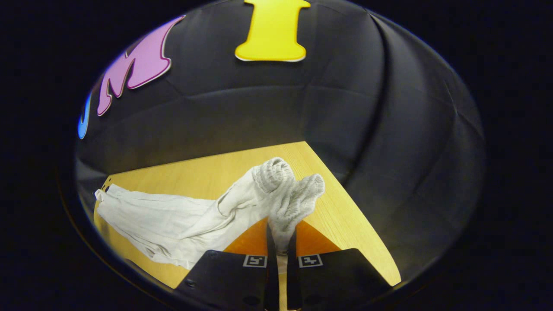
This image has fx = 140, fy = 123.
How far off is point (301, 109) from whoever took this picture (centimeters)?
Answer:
36.4 cm
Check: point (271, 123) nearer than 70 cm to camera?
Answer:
yes
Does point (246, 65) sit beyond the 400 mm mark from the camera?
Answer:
no
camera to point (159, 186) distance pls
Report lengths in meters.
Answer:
0.297 m
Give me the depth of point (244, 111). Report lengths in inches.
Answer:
13.1 in
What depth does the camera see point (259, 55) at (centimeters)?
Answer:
21.9 cm
